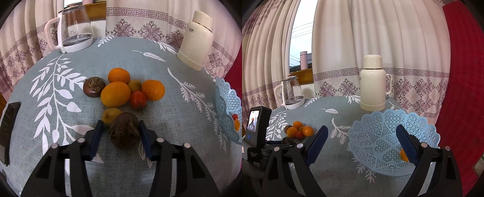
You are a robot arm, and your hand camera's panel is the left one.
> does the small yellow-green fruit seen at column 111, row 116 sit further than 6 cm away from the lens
Yes.
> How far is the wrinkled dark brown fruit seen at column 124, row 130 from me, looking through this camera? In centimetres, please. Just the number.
9.1
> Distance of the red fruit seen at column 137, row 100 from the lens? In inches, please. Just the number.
5.2
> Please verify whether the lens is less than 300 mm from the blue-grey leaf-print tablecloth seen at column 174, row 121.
Yes.
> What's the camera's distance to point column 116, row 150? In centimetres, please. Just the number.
10.5
